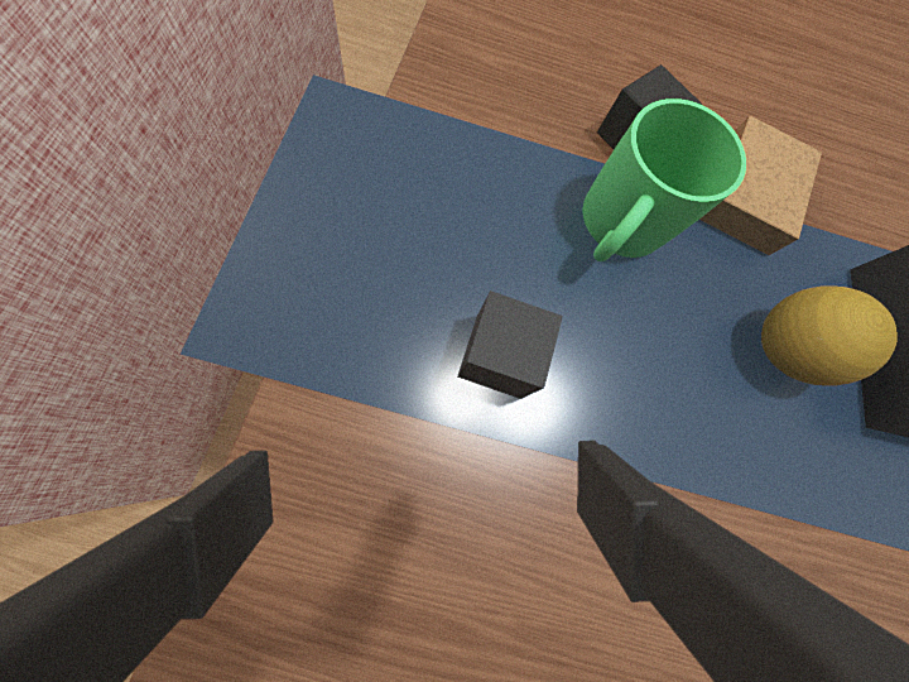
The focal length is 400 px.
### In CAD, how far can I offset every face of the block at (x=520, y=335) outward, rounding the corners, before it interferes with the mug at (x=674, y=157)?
Roughly 2.2 inches

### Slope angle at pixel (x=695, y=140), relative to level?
Roughly 90°

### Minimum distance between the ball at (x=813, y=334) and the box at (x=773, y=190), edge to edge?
Roughly 1.8 inches

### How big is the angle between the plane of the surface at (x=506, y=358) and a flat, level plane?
Roughly 0°

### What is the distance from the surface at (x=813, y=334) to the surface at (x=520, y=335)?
Roughly 7.3 inches

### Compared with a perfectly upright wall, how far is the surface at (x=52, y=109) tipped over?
Roughly 0°

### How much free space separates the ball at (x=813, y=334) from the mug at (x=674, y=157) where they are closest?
Roughly 3.2 inches

